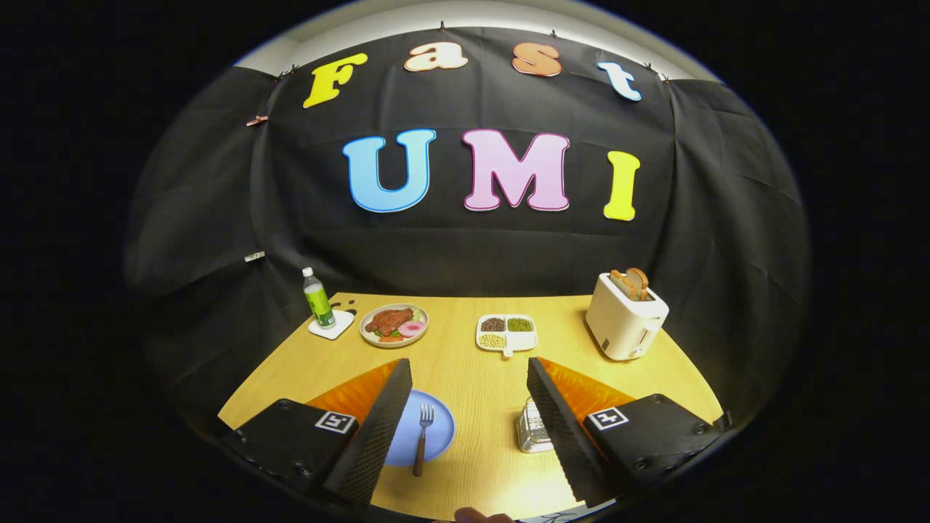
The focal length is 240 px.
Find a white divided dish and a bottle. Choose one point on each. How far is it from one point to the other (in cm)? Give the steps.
White divided dish: at (521, 340), depth ~ 57.8 cm
Bottle: at (314, 293), depth ~ 58.2 cm
Difference across the image ~ 59.4 cm
Depth difference = 58.2 - 57.8 = 0.4 cm
Distance = sqrt(difference across the image**2 + depth difference**2) = sqrt(59.4**2 + 0.4**2) = 59.4 cm
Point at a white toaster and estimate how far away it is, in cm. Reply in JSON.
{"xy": [625, 320], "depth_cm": 42.1}
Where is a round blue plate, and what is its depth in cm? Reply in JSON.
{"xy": [440, 431], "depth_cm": 31.8}
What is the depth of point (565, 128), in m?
0.60
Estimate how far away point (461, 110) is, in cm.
60.1
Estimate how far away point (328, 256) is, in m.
0.82
